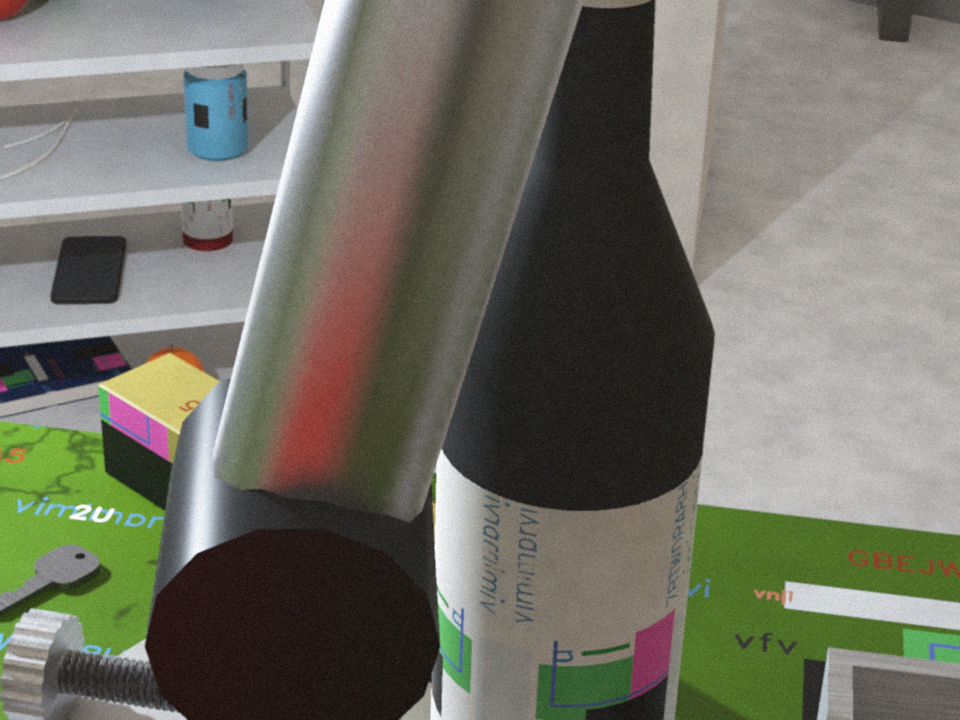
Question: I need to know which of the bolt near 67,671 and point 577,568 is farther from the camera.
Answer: the bolt near 67,671

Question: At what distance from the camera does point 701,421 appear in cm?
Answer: 53.7 cm

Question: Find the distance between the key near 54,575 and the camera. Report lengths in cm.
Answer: 73.5 cm

